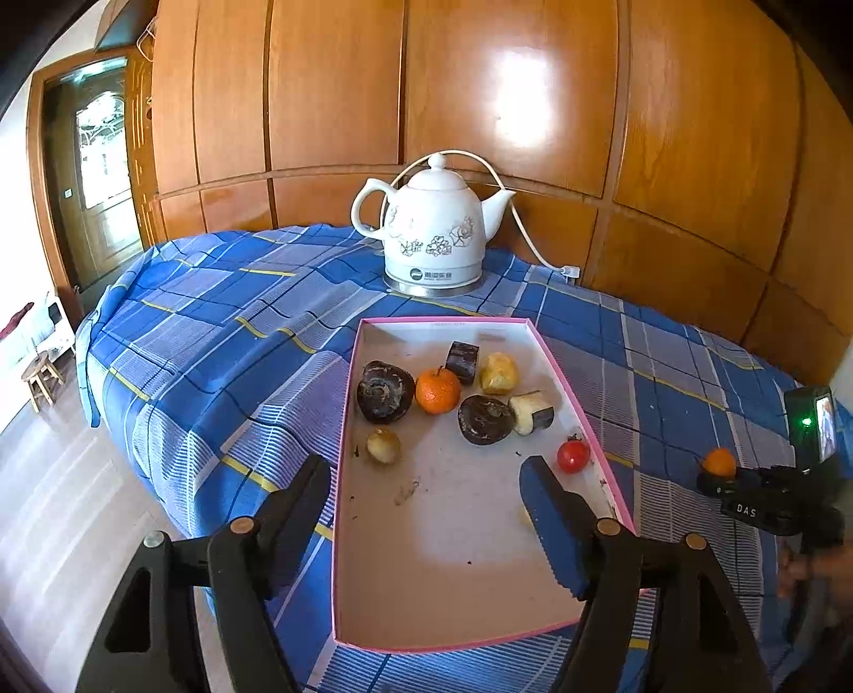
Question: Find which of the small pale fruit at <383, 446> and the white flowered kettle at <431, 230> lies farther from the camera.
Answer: The white flowered kettle

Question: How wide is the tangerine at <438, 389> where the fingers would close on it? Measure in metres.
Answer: 0.038 metres

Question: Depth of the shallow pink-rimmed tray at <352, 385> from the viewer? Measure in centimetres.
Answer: 27.5 centimetres

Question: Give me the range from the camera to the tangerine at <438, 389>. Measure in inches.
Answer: 10.3 inches

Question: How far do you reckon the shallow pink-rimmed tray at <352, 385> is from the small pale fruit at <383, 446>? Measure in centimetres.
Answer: 7.0 centimetres

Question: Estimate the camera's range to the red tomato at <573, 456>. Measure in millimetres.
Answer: 225 millimetres

